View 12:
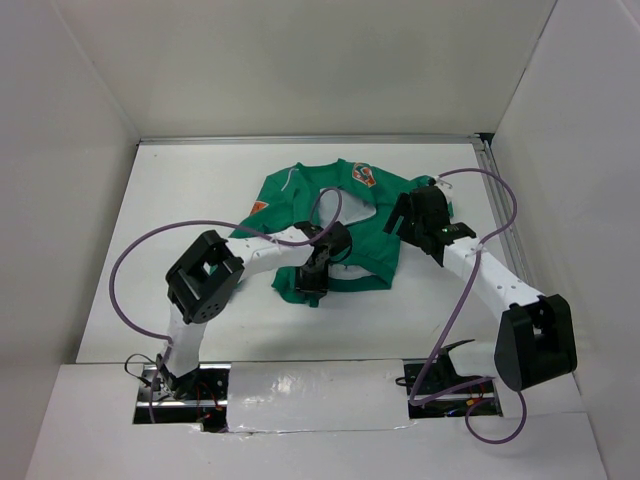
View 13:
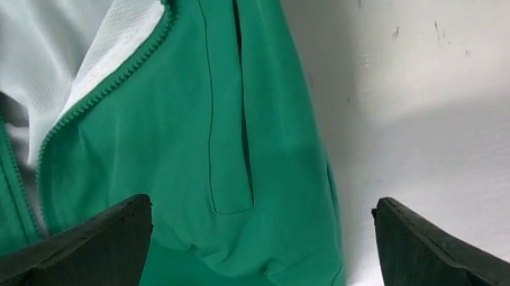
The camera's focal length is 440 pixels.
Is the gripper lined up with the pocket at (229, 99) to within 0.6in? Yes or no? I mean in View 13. No.
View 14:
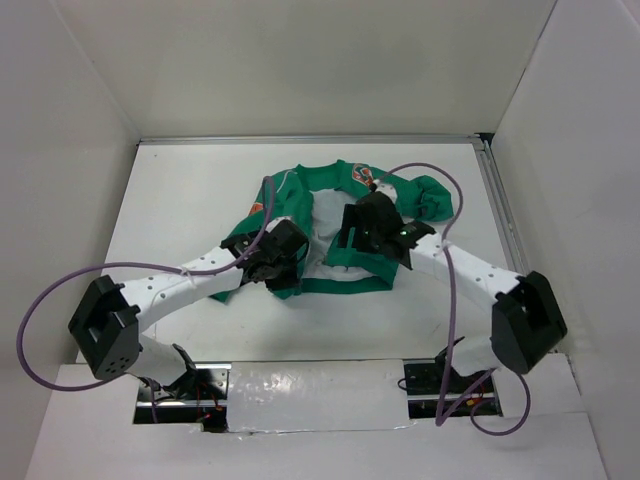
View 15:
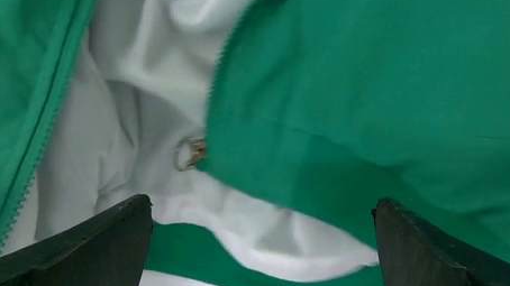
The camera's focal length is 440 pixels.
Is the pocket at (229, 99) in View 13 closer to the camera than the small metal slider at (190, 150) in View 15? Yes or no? Yes.
